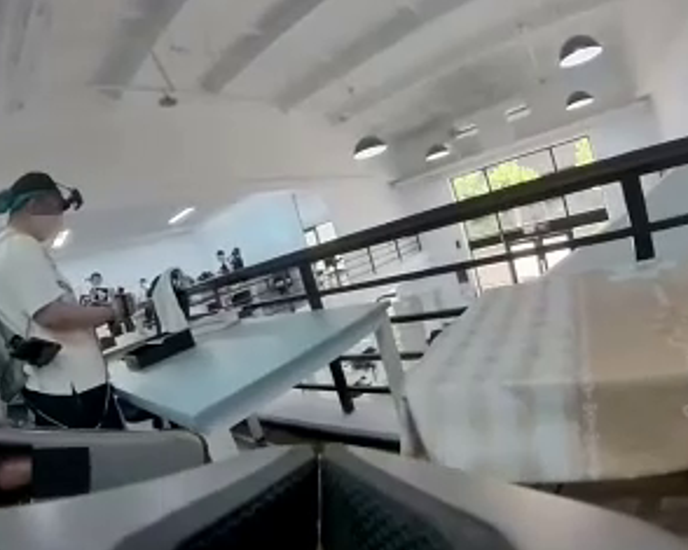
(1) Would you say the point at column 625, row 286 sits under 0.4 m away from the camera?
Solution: No.
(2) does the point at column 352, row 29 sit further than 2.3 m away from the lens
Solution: Yes.
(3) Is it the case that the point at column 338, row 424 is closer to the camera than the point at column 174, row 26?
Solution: Yes.
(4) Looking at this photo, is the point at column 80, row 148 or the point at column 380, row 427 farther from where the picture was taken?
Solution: The point at column 80, row 148.
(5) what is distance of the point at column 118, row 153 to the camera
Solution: Approx. 3.71 m.
